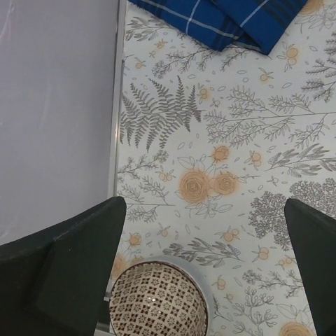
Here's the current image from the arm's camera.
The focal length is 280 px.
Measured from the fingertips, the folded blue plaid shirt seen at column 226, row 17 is 27 cm away.
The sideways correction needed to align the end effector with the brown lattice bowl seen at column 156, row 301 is 5 cm left.
